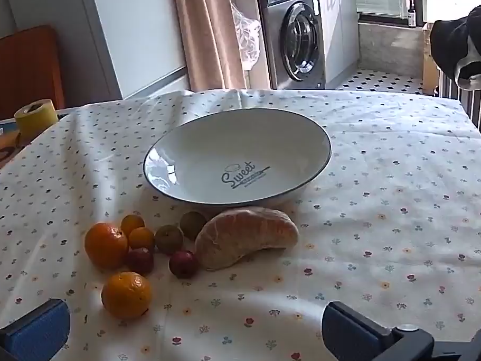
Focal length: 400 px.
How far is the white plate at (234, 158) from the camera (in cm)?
44.3
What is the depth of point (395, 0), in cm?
231.2
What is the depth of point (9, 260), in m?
0.408
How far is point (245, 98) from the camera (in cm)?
63.7
